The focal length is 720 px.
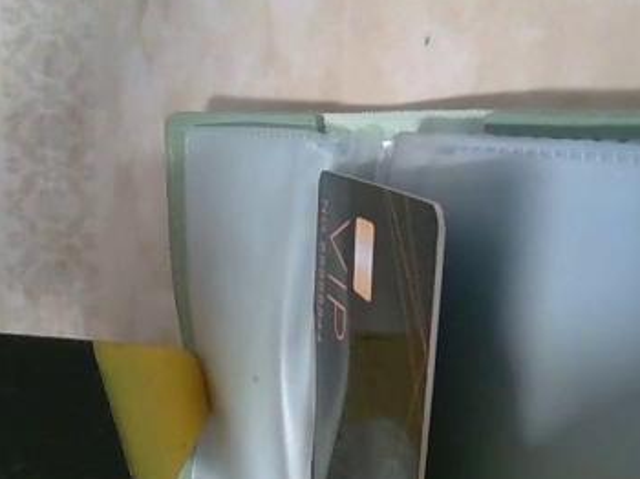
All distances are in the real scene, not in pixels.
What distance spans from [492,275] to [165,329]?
0.448 feet

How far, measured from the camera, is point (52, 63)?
1.061 feet

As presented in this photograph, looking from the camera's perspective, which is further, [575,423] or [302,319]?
[302,319]

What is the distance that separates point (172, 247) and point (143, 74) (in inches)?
2.35

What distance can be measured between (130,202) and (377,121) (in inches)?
5.11

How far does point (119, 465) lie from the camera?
0.460 ft

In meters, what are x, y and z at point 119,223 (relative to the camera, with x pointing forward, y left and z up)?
(0.242, 0.064, 0.004)

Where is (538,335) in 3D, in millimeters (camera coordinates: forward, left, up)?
(80, -25, -11)

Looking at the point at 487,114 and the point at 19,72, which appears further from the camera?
the point at 19,72

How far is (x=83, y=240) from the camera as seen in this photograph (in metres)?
0.280

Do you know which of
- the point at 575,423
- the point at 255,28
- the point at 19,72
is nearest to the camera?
the point at 575,423

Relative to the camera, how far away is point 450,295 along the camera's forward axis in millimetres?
94

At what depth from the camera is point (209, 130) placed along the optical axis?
0.166m

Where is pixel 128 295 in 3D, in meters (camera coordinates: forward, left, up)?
(0.233, 0.059, -0.018)

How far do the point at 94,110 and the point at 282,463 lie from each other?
17.1 centimetres

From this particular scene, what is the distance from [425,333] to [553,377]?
0.016 m

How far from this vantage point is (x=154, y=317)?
8.40 inches

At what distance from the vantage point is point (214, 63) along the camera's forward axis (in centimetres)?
17.7

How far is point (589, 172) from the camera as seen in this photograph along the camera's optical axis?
0.246 ft

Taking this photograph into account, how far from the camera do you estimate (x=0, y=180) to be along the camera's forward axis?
0.431 m

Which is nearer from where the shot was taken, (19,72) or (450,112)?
(450,112)

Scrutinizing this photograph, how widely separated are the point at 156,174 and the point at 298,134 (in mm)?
90

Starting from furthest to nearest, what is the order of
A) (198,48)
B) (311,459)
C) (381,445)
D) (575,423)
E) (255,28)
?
(198,48)
(255,28)
(311,459)
(381,445)
(575,423)
